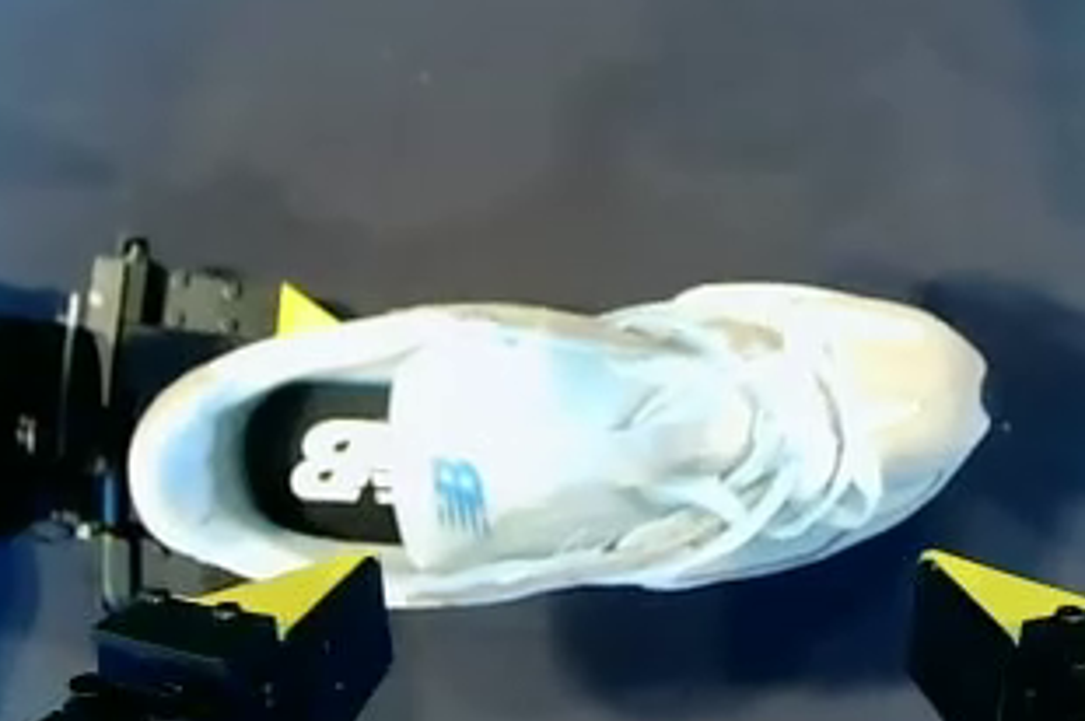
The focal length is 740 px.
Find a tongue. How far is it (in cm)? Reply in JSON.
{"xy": [537, 432], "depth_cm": 18.8}
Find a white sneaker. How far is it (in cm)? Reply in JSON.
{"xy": [729, 432], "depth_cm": 19.8}
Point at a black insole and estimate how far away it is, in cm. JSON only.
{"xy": [316, 484], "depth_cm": 23.3}
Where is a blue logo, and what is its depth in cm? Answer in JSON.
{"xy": [456, 488], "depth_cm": 18.6}
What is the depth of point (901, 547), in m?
0.29
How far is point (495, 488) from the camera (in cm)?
18.8
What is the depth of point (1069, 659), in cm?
6.6
